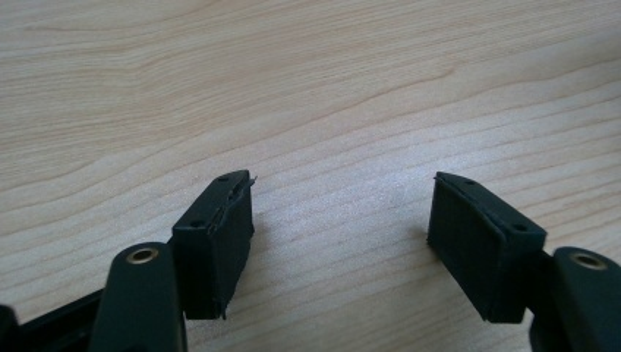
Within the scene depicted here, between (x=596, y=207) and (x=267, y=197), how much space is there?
0.390 feet

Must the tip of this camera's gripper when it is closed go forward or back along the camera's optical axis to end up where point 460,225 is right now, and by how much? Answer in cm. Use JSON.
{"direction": "back", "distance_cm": 3.8}

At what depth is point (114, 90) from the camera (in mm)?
142

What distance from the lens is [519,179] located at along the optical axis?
0.120 meters

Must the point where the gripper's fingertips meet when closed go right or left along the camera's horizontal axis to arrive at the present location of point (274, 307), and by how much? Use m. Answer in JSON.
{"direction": "left", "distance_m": 0.021}

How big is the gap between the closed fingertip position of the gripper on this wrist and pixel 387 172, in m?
0.023

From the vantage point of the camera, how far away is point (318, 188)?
118 mm

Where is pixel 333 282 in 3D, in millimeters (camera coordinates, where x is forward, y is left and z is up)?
(101, -7, -34)

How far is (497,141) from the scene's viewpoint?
128mm

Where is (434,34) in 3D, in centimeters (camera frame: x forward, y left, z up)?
(16.1, -6.3, 7.2)

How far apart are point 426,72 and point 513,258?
109 millimetres

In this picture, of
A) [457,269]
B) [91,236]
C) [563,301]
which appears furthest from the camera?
[91,236]

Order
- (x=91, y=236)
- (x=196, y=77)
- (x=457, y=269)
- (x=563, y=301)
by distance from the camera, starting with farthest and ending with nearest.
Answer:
1. (x=196, y=77)
2. (x=91, y=236)
3. (x=457, y=269)
4. (x=563, y=301)

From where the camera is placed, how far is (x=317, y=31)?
0.534 ft

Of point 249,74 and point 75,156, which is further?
point 249,74

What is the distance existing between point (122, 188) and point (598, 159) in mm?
184

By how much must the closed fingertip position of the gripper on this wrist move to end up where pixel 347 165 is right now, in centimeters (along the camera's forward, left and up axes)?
(0.9, -0.5, 1.2)

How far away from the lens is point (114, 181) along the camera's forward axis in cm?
11.9

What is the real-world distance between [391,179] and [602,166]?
3.26 inches

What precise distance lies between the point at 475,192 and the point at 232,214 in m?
0.059

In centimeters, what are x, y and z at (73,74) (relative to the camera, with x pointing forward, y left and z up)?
(14.7, 11.1, 4.8)

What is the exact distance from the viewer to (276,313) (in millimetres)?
96

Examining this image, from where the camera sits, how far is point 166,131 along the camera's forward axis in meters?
0.131

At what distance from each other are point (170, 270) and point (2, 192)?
0.102 m

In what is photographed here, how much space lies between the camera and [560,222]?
0.364 feet

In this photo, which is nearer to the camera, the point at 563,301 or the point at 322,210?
the point at 563,301

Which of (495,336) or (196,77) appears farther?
(196,77)
